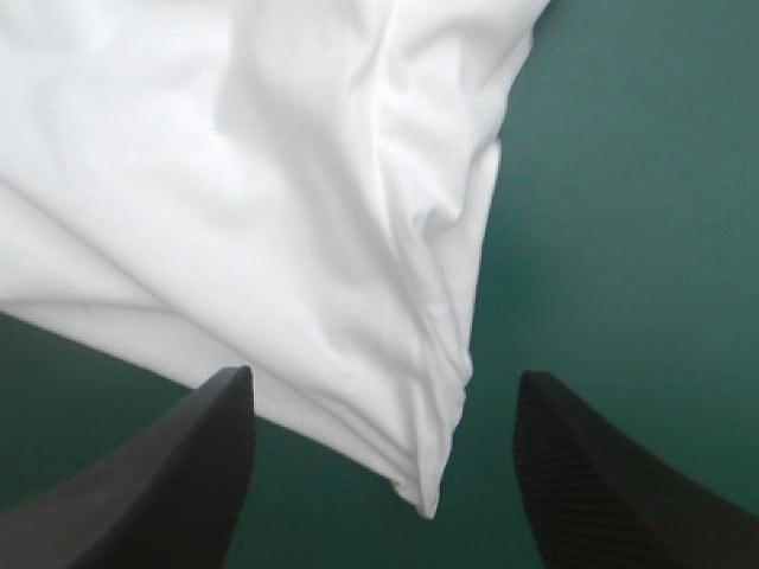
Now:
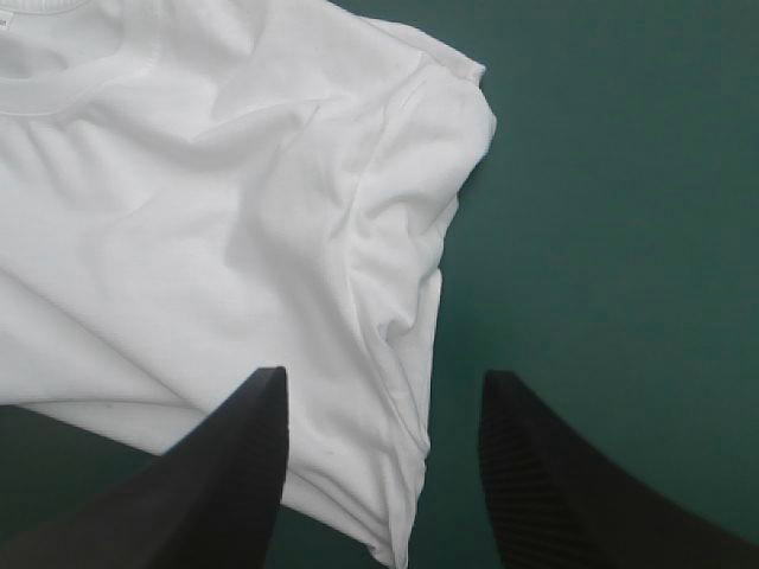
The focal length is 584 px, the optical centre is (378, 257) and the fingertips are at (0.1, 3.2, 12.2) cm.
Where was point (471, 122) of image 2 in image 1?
out of view
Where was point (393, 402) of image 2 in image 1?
[428, 318]
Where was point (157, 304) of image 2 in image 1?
[132, 186]
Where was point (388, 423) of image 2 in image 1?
[421, 344]
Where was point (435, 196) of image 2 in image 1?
[502, 26]
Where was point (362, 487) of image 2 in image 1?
[386, 417]
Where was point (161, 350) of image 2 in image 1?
[141, 245]
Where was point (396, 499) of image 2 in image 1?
[427, 433]
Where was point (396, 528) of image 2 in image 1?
[426, 464]
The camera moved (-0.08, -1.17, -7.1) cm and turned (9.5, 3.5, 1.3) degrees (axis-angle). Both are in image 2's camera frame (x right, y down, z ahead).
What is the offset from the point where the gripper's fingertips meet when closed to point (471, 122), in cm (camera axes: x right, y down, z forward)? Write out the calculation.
Same point in image 1: out of view, so can't triangulate
Depth by eye ≈ 31.0 cm
Right of the camera = (x − centre x) × depth ÷ focal length = (471 − 378) × 31.0 ÷ 584 = 4.9 cm
Down from the camera = (y − centre y) × depth ÷ focal length = (122 − 257) × 31.0 ÷ 584 = -7.2 cm
Offset = (right, down, depth) − fingertips = (4.9, -7.2, 31.0) − (0.1, 3.2, 12.2) = (4.8, -10.4, 18.8) cm
Between the fingers? no
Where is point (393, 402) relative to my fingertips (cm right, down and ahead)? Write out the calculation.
Same point in image 1: (428, 318)
Lens distortion: small
With the camera's turn undone = (428, 318) rotated by (-9.5, -3.5, -1.3) degrees = (396, 417)
Parallax in y = 417 − 402 = 15 px
Pixels from centre = 417 − 257 = 160 px
Depth = (focal length × move down − pixels from centre × move ahead) ÷ parallax = (584 × (-1.17) − 160 × (-7.1)) ÷ 15 = (-683.28 − (-1136)) ÷ 15 = 452.72 ÷ 15 = 30.2 cm
Right of the camera = (x − centre x) × depth ÷ focal length = (393 − 378) × 30.2 ÷ 584 = 0.8 cm
Down from the camera = (y − centre y) × depth ÷ focal length = (402 − 257) × 30.2 ÷ 584 = 7.5 cm
Offset = (right, down, depth) − fingertips = (0.8, 7.5, 30.2) − (0.1, 3.2, 12.2) = (0.7, 4.3, 18.0) cm
Between the fingers? no
